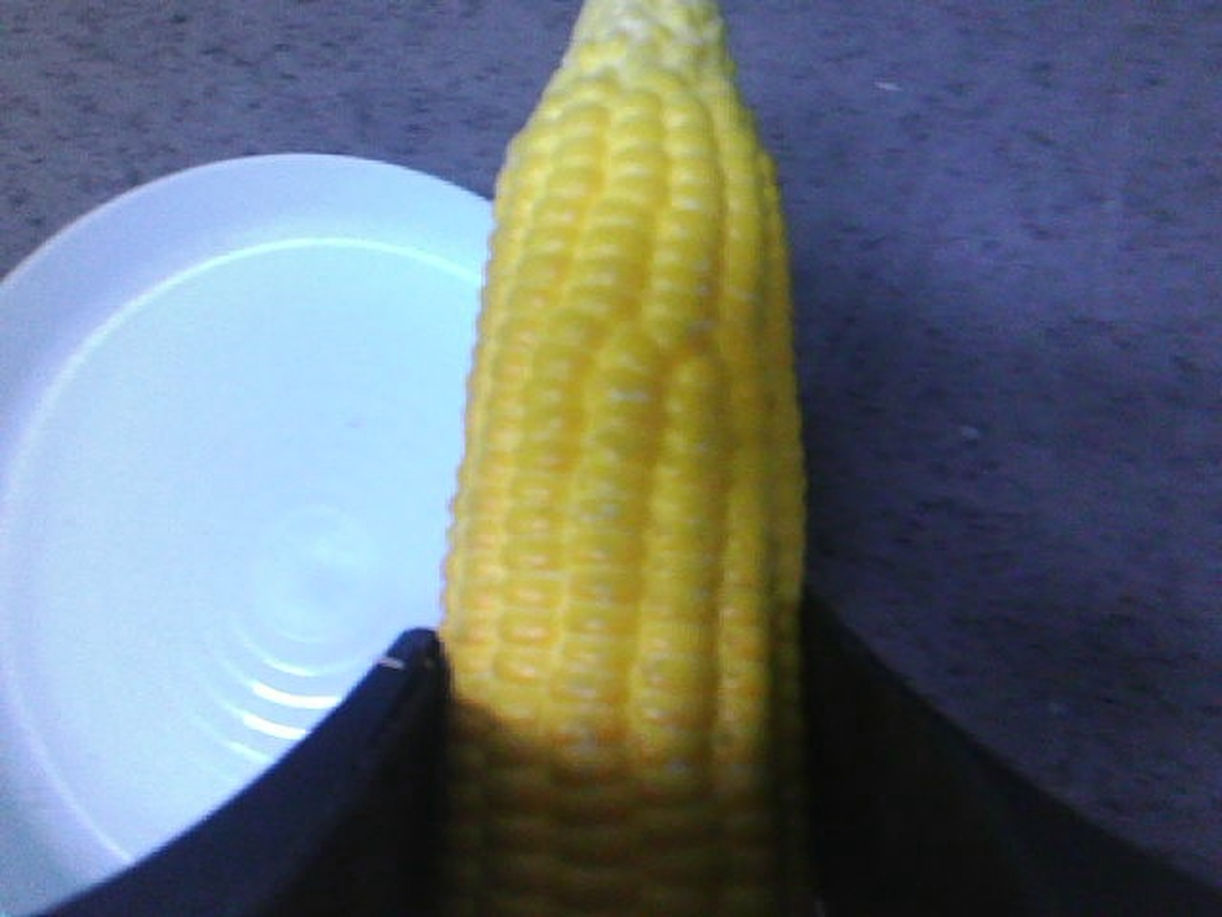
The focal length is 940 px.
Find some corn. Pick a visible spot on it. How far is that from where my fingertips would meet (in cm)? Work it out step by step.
Where the fingertips would meet: at (629, 694), depth ≈ 11.7 cm
Corn: at (625, 558), depth ≈ 9.6 cm
Ahead = object depth − fingertip depth = 9.6 − 11.7 = -2.1 cm
Right of the fingertips ≈ -0.1 cm
Down from the fingertips ≈ -1.9 cm
Distance = √(ahead² + right² + down²) = √((-2.1)² + (-0.1)² + (-1.9)²) = 2.8 cm
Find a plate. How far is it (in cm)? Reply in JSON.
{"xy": [235, 352], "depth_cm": 22.8}
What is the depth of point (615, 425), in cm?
9.9
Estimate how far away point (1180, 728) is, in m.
0.194
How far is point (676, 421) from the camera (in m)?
0.100
